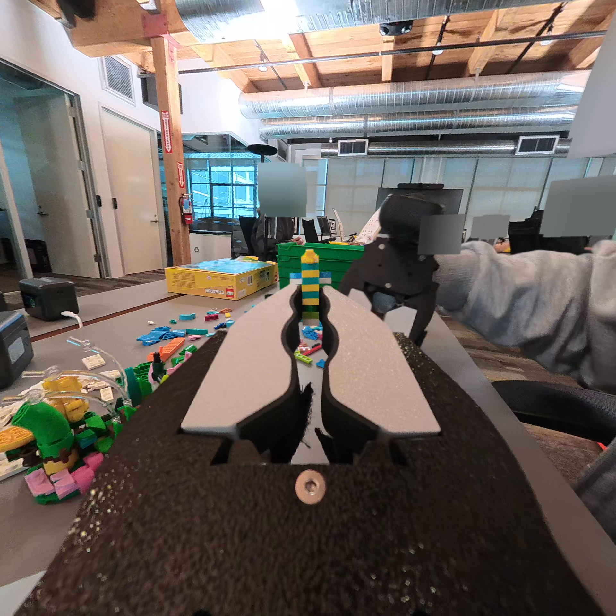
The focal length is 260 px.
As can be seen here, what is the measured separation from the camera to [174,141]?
3.241 meters

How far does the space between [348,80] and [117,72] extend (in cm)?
363.3

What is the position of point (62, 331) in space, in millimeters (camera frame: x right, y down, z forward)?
(-367, 35, 387)

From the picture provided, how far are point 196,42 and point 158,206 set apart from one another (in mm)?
2564

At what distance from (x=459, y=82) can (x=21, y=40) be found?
532.8 cm

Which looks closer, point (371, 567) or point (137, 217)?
point (371, 567)

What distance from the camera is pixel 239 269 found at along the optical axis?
0.634 metres

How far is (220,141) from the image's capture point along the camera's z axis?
4.787 meters

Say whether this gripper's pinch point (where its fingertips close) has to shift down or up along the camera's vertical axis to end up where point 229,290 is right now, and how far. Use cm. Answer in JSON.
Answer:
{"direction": "up", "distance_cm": 3.1}

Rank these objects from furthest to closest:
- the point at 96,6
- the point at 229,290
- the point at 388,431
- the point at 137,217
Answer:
the point at 137,217 → the point at 96,6 → the point at 229,290 → the point at 388,431

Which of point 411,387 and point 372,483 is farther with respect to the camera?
point 411,387

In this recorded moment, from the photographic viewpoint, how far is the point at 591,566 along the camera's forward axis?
0.450 ft

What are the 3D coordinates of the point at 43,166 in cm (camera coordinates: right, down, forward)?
(-366.0, -196.4, 357.6)

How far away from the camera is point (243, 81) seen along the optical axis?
177.89 inches

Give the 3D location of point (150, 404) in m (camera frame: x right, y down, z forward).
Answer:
(-0.042, 0.026, 0.069)

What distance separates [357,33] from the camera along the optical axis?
3.501m

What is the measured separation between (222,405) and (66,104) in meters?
5.149

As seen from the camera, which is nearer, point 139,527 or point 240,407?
point 139,527

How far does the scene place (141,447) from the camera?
0.059 meters

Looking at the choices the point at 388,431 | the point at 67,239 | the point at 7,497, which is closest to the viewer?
the point at 388,431

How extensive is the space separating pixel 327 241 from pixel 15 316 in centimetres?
367.5

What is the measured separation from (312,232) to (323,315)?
3.630 meters

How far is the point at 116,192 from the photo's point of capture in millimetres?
3964

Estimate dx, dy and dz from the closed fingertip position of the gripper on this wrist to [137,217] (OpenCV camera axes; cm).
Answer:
(-286.3, -150.7, 419.5)

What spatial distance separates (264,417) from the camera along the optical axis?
0.067m

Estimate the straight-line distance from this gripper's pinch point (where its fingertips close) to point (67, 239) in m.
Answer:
5.267

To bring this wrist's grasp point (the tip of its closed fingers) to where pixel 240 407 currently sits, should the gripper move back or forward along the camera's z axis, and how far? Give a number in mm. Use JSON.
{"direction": "back", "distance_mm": 76}
